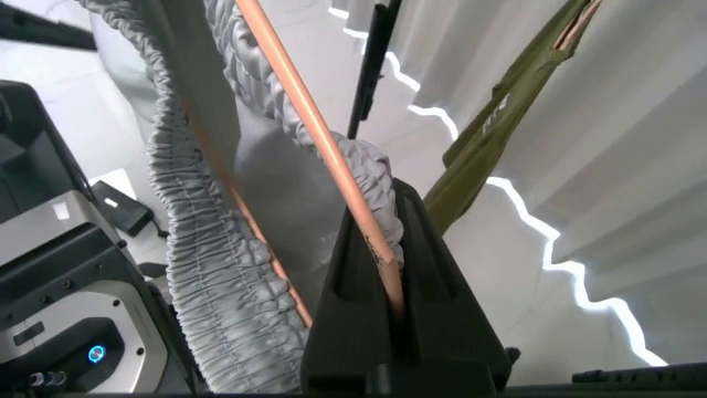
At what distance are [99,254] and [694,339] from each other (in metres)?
1.51

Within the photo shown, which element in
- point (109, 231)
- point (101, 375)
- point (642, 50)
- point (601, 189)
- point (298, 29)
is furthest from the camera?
point (298, 29)

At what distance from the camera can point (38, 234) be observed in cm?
40.1

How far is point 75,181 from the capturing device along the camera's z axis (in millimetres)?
445

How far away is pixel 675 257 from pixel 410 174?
2.745ft

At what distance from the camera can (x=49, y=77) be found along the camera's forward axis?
4.342 feet

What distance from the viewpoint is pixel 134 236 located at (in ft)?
3.61

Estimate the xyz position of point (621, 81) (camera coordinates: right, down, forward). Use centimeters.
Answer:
(71.0, -30.4, 92.1)

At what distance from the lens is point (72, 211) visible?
1.364 feet

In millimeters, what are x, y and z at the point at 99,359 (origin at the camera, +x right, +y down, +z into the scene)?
(-267, 174, 373)

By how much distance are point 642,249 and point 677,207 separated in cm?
17.7

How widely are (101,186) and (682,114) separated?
1.62 meters

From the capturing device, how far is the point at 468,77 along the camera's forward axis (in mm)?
1368

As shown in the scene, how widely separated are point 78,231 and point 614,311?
59.12 inches

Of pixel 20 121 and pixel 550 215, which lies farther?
pixel 550 215

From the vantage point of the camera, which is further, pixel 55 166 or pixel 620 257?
pixel 620 257

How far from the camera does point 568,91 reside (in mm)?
1040

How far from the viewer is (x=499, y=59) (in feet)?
3.99

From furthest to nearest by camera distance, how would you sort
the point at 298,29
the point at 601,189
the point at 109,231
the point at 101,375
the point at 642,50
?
the point at 298,29 > the point at 601,189 > the point at 642,50 > the point at 109,231 > the point at 101,375

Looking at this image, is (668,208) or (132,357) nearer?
(132,357)

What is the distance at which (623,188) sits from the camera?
3.376ft

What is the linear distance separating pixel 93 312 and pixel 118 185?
37.11 inches

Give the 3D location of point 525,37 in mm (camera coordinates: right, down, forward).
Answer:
(544, -500, 1101)
